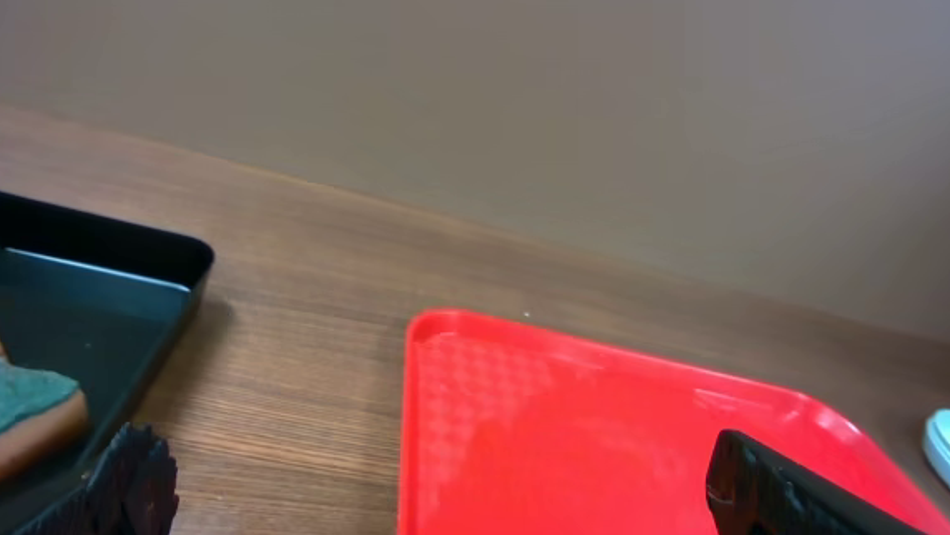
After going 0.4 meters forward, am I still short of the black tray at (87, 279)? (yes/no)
no

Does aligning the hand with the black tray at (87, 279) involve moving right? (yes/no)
no

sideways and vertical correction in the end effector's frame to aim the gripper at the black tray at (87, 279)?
left: 0.233 meters; down: 0.088 meters

